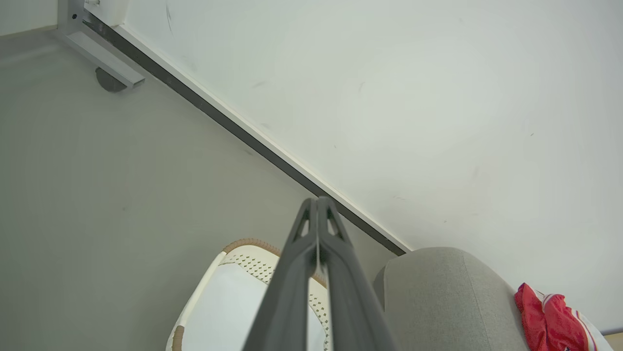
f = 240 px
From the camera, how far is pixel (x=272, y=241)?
0.65 m

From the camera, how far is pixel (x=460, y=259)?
0.59 m

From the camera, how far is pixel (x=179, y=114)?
0.67 m

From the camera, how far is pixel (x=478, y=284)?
0.54 m

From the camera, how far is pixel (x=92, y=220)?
0.42 m

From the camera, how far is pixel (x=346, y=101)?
0.64 m

